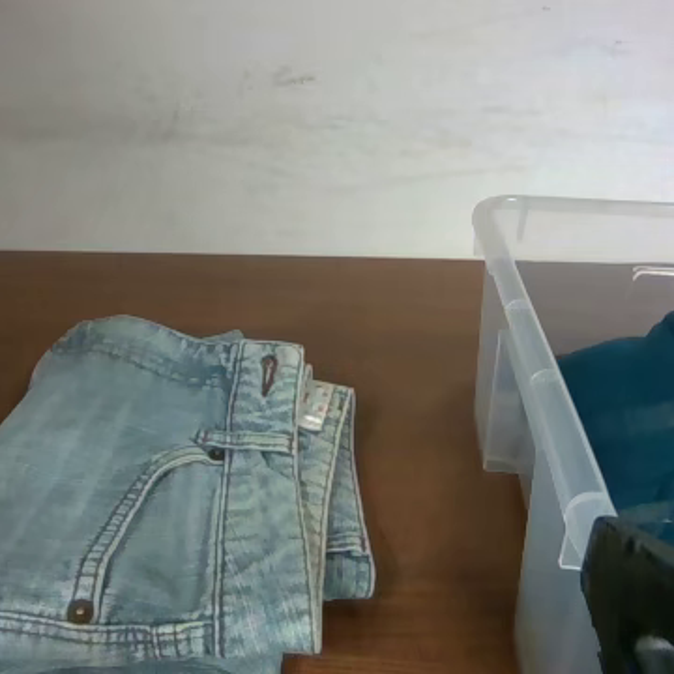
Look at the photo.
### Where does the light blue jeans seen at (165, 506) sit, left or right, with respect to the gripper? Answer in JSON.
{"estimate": "left"}

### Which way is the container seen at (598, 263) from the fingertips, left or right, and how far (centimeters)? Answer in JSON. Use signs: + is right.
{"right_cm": 18.1}

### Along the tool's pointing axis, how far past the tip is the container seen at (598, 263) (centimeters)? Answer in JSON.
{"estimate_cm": 27.2}

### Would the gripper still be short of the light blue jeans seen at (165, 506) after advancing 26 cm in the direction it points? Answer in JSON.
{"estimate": false}

